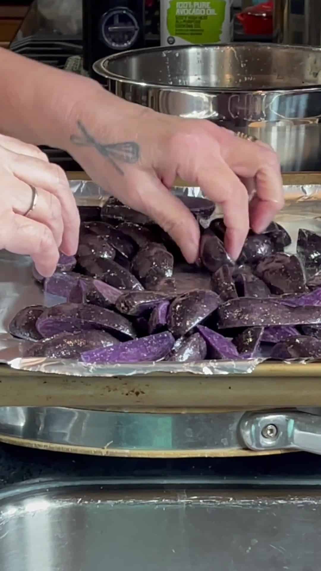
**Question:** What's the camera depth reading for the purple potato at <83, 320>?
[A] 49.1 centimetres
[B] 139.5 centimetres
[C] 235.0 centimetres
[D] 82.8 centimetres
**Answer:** [D]

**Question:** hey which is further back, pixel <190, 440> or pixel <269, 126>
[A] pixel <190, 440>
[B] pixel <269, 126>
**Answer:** [B]

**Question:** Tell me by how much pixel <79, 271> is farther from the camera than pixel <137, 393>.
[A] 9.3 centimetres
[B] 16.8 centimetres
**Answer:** [B]

